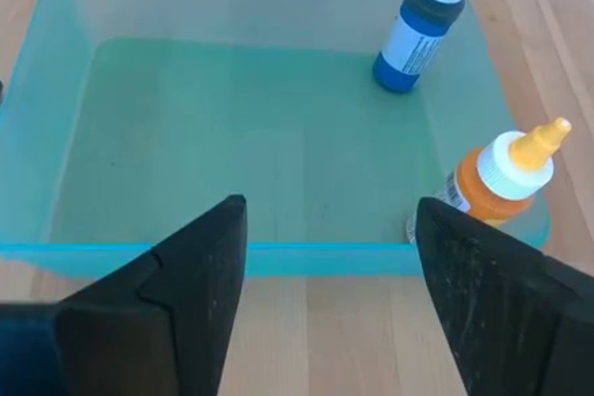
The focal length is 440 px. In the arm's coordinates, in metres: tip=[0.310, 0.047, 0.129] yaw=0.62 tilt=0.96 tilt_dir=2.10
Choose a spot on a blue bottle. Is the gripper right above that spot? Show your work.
Blue bottle: pixel (425, 18)
Spot straight below the gripper: (276, 342)
Offset right in the picture ≈ 0.079 m
Offset up in the picture ≈ 0.169 m
Picture right, in the arm's axes = (cos(yaw), sin(yaw)) = (cos(0.62), sin(0.62)) = (0.814, 0.581)
Picture up, in the arm's axes = (-sin(yaw), cos(yaw)) = (-0.581, 0.814)
Move = offset right × picture right + offset up × picture up = 0.079 × (0.814, 0.581) + 0.169 × (-0.581, 0.814) = (-0.034, 0.183) m
Target = tip + move = (0.310, 0.047) + (-0.034, 0.183) = (0.276, 0.230) m
Length of the move = √((-0.034)² + 0.183²) = 0.186 m
Lined up (within 0.02 m)? 0.186 ≥ 0.02, so no
